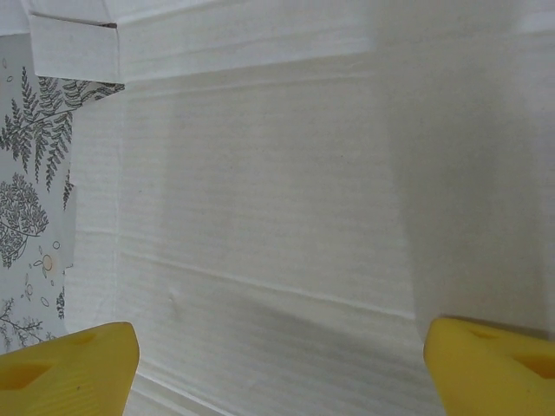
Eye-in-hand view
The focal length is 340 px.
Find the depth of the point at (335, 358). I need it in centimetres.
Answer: 11 centimetres
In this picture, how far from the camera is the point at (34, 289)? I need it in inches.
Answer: 8 inches
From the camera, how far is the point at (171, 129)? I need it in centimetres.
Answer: 14 centimetres
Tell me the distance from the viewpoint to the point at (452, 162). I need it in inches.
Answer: 4 inches
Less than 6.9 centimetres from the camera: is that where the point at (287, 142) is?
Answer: no
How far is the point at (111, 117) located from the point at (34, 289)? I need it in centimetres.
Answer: 11 centimetres
